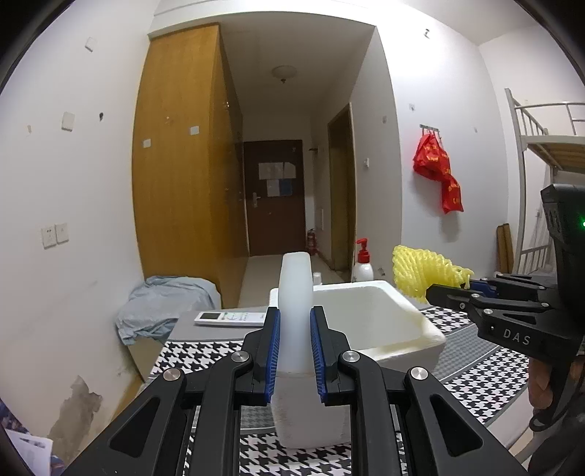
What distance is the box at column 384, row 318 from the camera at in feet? 0.9 feet
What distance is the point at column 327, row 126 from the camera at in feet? 8.9 feet
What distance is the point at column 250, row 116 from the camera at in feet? 11.3 feet
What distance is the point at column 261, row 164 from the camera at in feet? 12.1 feet
